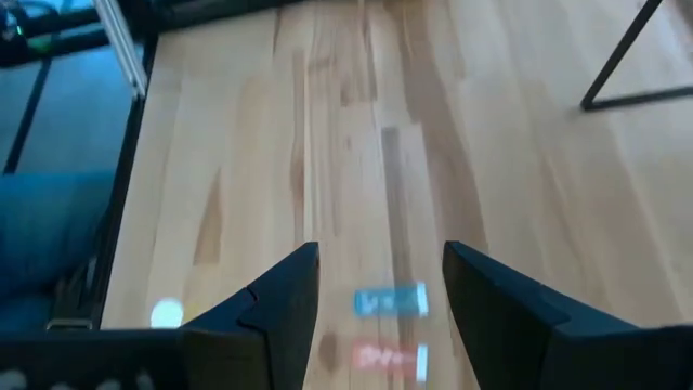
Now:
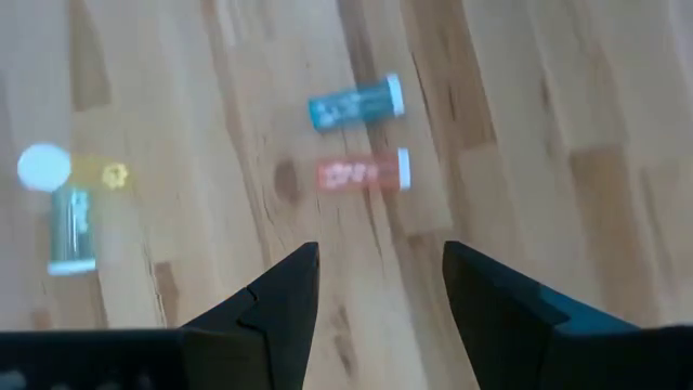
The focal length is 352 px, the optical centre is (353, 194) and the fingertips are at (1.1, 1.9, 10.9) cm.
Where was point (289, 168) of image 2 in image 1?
[332, 341]
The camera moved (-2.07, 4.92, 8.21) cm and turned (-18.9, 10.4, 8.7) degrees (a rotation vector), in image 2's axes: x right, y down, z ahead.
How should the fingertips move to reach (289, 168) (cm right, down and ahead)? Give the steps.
Match in image 1: (332, 341)
Lens distortion: small
Corrected for the turn = (332, 341) rotated by (18.9, -10.4, -8.7) degrees = (283, 225)
Disparity in y = 225 − 168 = 57 px
Pixels from centre = 225 − 194 = 31 px
Depth = (focal length × move down − pixels from centre × move ahead) / disparity = (352 × 4.92 − 31 × 8.21) / 57 = (1731.84 − 254.51) / 57 = 1477.33 / 57 = 25.9 cm
Right of the camera = (x − centre x) × depth / focal length = (289 − 353) × 25.9 / 352 = -4.7 cm
Down from the camera = (y − centre y) × depth / focal length = (168 − 194) × 25.9 / 352 = -1.9 cm
Offset = (right, down, depth) − fingertips = (-4.7, -1.9, 25.9) − (1.1, 1.9, 10.9) = (-5.8, -3.8, 15.0) cm
Between the fingers? no
